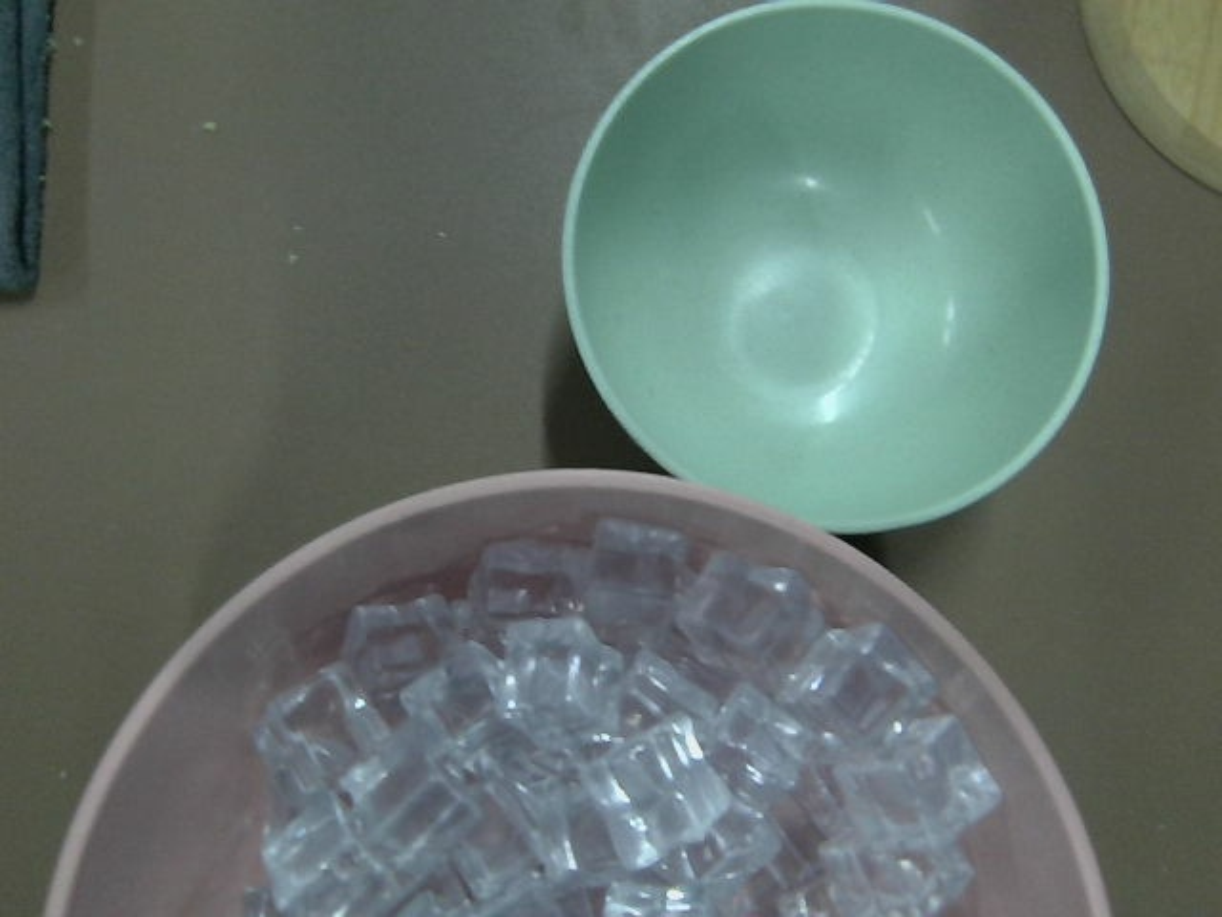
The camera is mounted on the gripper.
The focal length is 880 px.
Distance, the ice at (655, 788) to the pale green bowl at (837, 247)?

Roughly 16.6 centimeters.

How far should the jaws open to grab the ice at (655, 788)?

Roughly 2.7 centimeters.

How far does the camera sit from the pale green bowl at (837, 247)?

Roughly 27.1 centimeters.

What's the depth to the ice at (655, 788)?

Roughly 21.0 centimeters.

